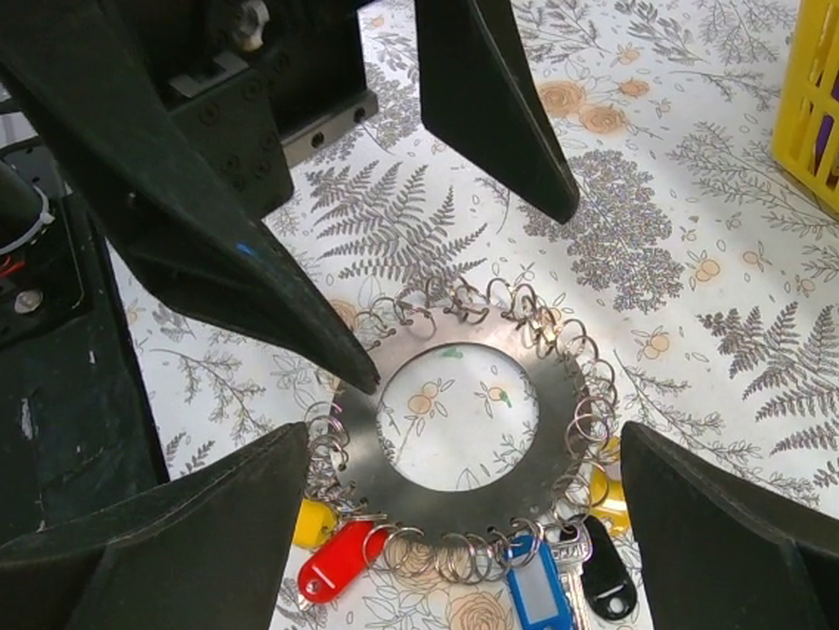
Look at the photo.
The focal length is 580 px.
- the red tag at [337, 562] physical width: 2 cm
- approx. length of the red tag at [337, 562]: 4 cm
